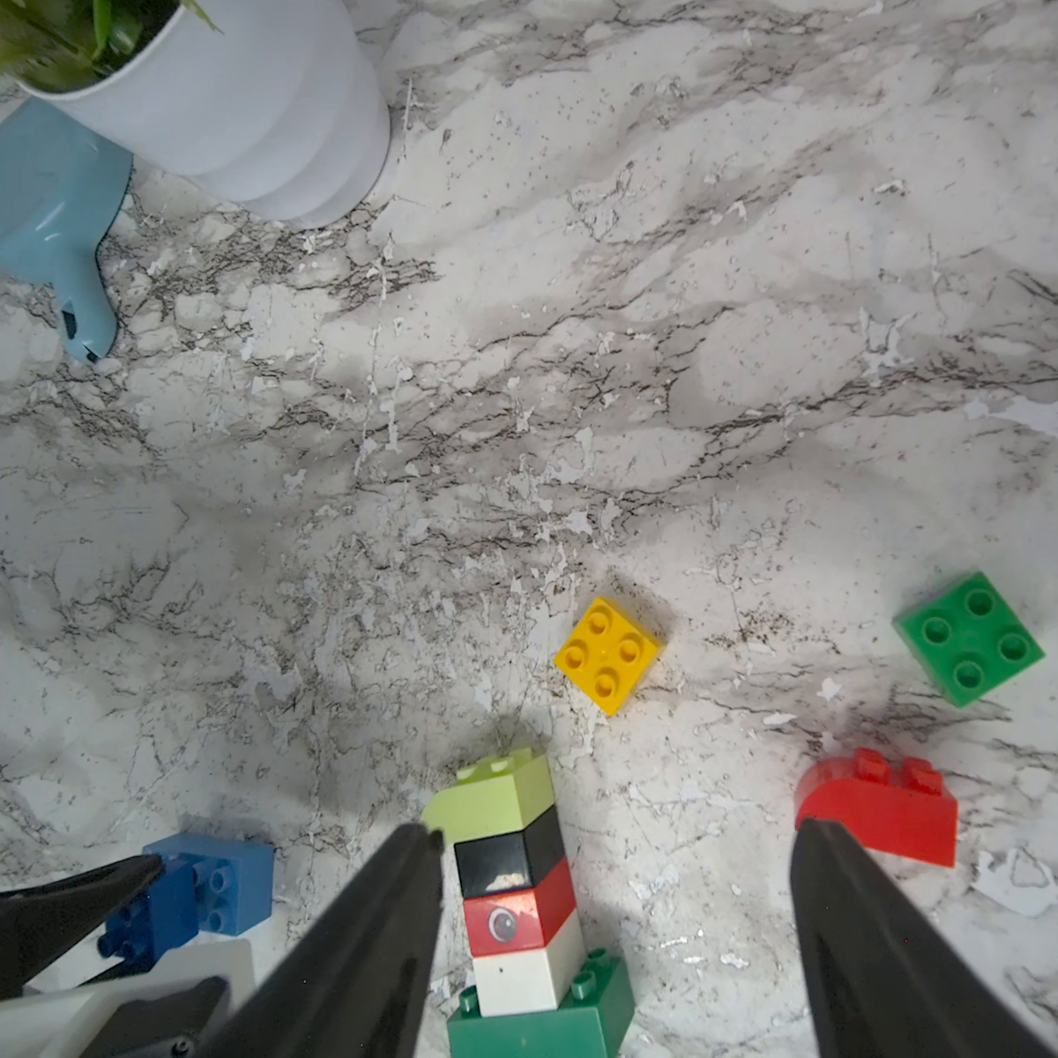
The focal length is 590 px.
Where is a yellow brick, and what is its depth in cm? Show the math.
Position in the image: (607, 653)
Edge pixels: (581, 689), (632, 620)
Span in the image = √((632 - 581)² + (689 - 620)²) = 86 px
True span ≈ 3.3 cm
Depth = focal length · true span / span in the image = 590 · 3.3 / 86 = 22.6 cm
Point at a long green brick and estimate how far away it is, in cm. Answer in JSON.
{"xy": [546, 1023], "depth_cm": 21.2}
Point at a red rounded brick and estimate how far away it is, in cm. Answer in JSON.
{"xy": [882, 809], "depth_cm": 19.2}
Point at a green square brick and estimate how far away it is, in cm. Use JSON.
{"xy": [970, 639], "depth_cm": 20.0}
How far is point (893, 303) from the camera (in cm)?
24.1
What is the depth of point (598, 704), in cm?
25.5
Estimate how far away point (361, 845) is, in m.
0.279
